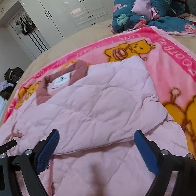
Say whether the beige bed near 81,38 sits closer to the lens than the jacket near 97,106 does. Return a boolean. false
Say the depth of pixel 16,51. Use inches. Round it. ~83 inches
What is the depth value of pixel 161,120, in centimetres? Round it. ~14 centimetres
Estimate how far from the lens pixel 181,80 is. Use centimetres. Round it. ~20 centimetres
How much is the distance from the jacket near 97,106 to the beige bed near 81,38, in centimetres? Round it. ~96 centimetres
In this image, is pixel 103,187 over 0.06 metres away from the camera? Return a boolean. true
